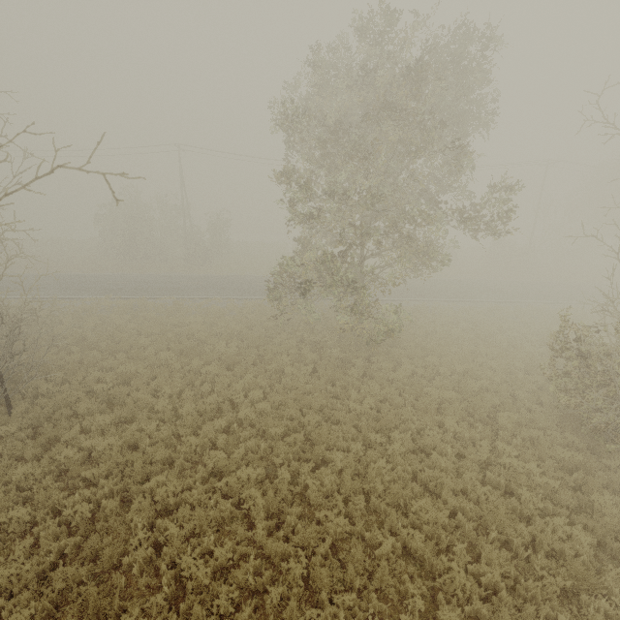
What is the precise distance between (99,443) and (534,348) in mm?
18752

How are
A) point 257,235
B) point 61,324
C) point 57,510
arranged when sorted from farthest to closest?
point 257,235, point 61,324, point 57,510

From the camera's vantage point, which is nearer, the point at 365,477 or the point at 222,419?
the point at 365,477

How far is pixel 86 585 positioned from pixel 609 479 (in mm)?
12933

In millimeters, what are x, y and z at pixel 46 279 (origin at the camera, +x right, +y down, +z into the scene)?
(-21741, -2513, 25531)

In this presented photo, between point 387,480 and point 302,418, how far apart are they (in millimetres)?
3104

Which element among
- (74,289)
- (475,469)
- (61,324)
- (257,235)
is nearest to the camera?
(475,469)

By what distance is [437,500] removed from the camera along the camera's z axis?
777cm

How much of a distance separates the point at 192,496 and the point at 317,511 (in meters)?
3.17

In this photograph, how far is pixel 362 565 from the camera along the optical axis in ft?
19.7

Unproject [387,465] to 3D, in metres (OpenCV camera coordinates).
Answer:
(2.12, 4.22, 8.42)

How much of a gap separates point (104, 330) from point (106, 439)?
387 inches

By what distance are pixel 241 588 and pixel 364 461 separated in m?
4.26

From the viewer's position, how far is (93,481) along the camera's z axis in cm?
811

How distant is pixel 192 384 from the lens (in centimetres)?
1264

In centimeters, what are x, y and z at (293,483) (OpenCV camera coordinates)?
(-46, 471, 840)

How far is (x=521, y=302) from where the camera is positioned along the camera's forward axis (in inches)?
960

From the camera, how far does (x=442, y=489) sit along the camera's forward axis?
8070mm

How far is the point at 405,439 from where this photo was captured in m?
9.77

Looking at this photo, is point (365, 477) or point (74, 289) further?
point (74, 289)

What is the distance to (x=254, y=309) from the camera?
20578mm

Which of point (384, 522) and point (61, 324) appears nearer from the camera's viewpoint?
point (384, 522)
